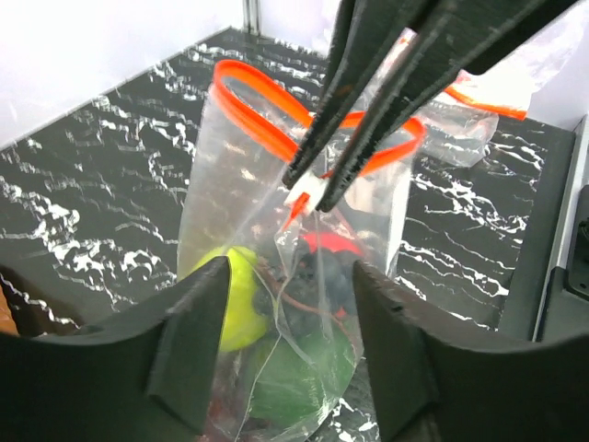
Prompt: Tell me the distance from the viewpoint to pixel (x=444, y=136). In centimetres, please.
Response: about 56.5 cm

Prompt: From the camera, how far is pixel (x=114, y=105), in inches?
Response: about 24.2 in

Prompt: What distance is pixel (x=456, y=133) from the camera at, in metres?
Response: about 0.561 m

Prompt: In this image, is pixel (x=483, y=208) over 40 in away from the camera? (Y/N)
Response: N

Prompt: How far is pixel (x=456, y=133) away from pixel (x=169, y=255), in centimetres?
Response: about 46.1 cm

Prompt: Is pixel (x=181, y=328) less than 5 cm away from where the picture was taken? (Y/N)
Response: N

